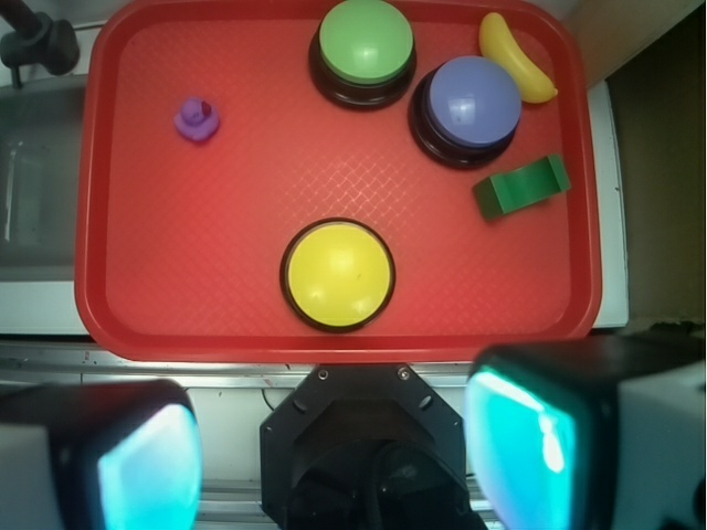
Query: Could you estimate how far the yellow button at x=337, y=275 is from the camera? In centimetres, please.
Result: 24.6 cm
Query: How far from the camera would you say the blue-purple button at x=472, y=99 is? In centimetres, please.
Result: 25.7 cm
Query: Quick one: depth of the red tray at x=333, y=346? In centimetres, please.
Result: 27.0 cm
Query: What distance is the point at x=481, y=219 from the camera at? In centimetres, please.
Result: 28.5 cm
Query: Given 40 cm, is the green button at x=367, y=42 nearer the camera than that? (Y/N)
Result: Y
